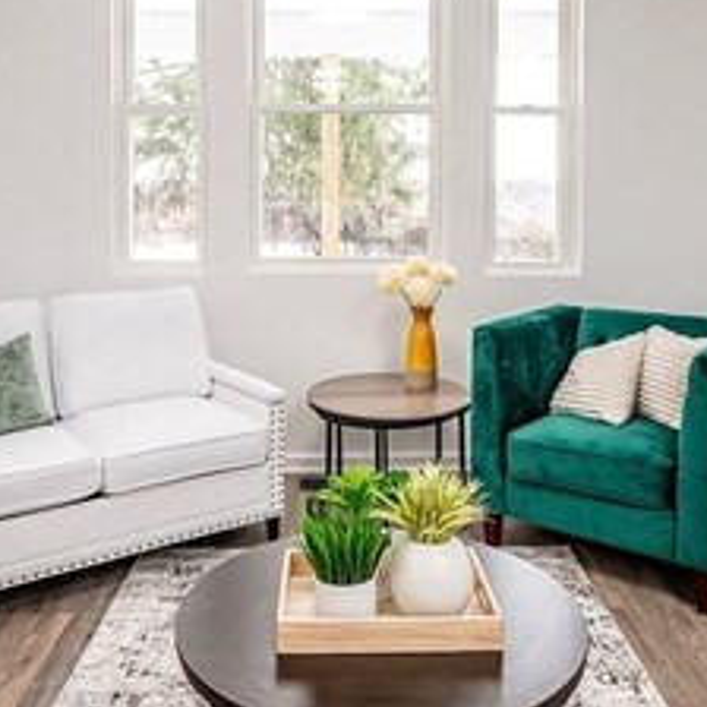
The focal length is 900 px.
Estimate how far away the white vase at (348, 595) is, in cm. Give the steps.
Edges: (312, 597), (377, 600)
Real size: about 12.6 cm
Size in pixels = sqrt((377 - 312)^2 + (600 - 597)^2) = 65 px
Distance from the camera = focal length * real size / size in pixels = 900 * 12.6 / 65 = 174.5 cm
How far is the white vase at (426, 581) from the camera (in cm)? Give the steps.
Edges: (388, 576), (475, 576)
Real size: about 17.1 cm
Size in pixels = 475 - 388 = 87 px
Distance from the camera = focal length * real size / size in pixels = 900 * 17.1 / 87 = 176.9 cm
